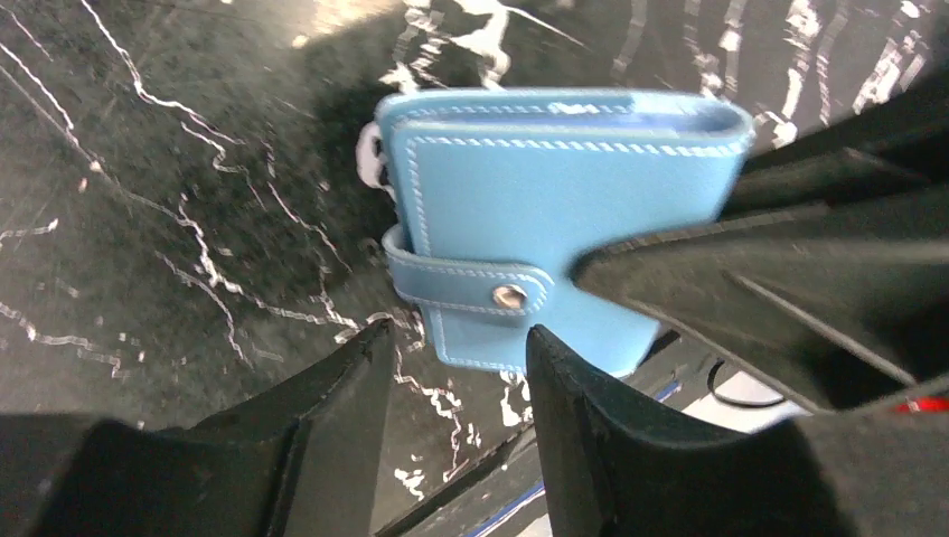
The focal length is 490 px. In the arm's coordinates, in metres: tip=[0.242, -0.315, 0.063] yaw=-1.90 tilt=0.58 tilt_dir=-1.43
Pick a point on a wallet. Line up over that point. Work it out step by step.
Wallet: at (538, 173)
Where the gripper would land: (457, 330)
Gap right in the picture ~ 0.007 m
Gap up in the picture ~ 0.059 m
Picture right, in the arm's axes = (cos(yaw), sin(yaw)) = (cos(-1.90), sin(-1.90)) = (-0.323, -0.946)
Picture up, in the arm's axes = (-sin(yaw), cos(yaw)) = (0.946, -0.323)
Move = gap right * picture right + gap up * picture up = 0.007 * (-0.323, -0.946) + 0.059 * (0.946, -0.323) = (0.054, -0.026) m
Target = tip + move = (0.242, -0.315) + (0.054, -0.026) = (0.296, -0.341) m
Distance to move = sqrt(0.054**2 + (-0.026)**2) = 0.060 m
Lined up before moving (within 0.02 m)? 0.060 >= 0.02, so no
